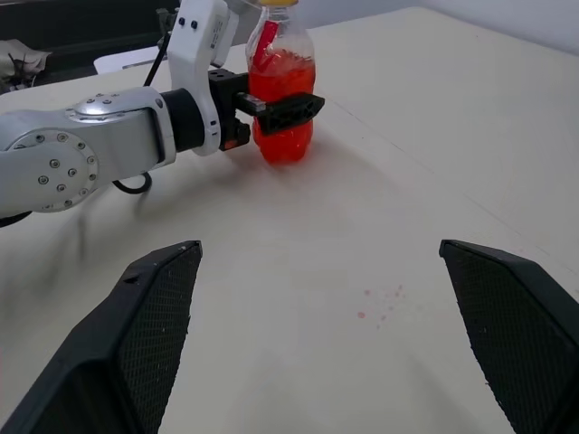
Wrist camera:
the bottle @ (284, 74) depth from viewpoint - 298 mm
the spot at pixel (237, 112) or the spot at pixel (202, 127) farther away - The spot at pixel (237, 112)
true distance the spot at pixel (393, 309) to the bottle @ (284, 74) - 205 mm
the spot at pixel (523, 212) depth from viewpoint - 306 mm
